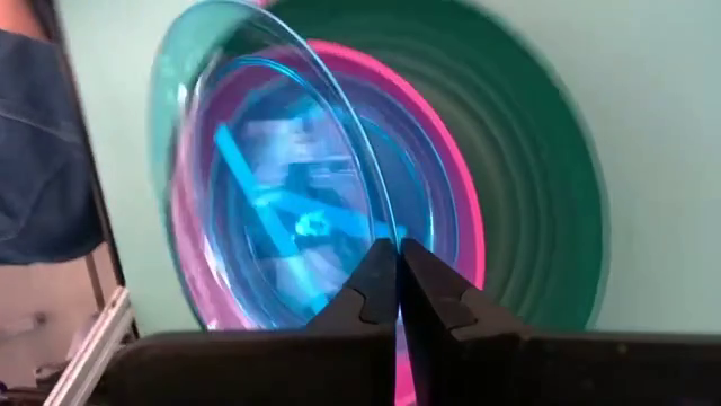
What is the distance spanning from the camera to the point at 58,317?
5.242 ft

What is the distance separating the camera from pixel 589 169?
16.4 centimetres

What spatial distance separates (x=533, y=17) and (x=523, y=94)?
0.04m

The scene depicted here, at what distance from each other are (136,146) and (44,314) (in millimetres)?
1891

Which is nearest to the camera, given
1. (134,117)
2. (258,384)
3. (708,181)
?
(258,384)

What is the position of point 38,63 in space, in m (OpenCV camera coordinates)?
(-0.404, -0.178, 0.460)

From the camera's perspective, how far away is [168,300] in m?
0.32

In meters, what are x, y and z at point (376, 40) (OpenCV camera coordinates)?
(0.010, -0.088, 0.196)

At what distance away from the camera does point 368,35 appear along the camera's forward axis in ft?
0.65

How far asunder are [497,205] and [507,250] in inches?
0.89

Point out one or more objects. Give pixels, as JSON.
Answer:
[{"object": "tilted cyan plate", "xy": [264, 170]}]

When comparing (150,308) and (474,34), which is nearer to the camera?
(474,34)

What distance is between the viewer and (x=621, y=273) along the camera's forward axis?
16.7 cm

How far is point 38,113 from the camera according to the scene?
1.489ft

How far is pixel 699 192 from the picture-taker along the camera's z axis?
15.2 cm

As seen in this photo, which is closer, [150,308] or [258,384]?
[258,384]

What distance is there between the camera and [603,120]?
0.539 feet

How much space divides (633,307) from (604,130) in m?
0.08
